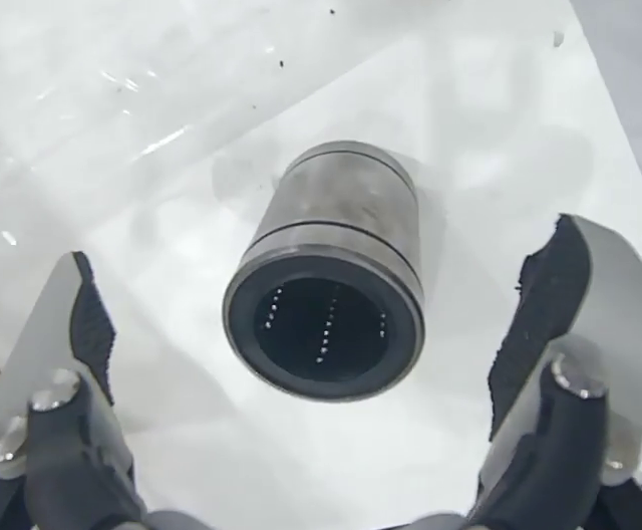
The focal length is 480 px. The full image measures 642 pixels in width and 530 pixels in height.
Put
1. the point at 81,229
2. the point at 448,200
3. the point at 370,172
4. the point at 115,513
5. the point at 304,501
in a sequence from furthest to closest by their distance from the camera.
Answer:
the point at 304,501 → the point at 81,229 → the point at 448,200 → the point at 370,172 → the point at 115,513

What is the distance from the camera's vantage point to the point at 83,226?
0.668 feet

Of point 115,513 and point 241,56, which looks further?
point 241,56

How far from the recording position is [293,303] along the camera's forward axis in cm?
12.9

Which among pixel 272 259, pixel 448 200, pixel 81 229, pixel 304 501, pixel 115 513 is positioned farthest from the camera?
pixel 304 501

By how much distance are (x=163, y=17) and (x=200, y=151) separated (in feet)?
0.153

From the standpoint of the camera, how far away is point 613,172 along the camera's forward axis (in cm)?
15.2

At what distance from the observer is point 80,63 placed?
0.162 metres

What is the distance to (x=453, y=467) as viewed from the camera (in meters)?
0.250

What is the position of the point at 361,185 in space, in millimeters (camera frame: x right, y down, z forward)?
(10, -22, 133)

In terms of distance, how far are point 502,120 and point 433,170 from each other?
0.090ft

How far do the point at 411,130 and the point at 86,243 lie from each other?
0.148 meters

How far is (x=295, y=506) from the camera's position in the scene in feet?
0.972

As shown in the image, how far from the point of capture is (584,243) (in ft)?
0.291

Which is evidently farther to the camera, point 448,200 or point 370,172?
point 448,200

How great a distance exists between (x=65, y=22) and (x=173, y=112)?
0.150 feet

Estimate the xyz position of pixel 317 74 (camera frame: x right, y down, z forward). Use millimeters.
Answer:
(-2, -61, 152)

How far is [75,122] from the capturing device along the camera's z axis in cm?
17.6

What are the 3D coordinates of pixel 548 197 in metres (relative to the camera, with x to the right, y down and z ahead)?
(0.077, -0.023, 0.161)

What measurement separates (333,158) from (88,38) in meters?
0.095

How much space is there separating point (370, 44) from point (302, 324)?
0.287 feet

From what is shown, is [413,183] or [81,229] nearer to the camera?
[413,183]

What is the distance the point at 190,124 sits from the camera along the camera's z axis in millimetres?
169
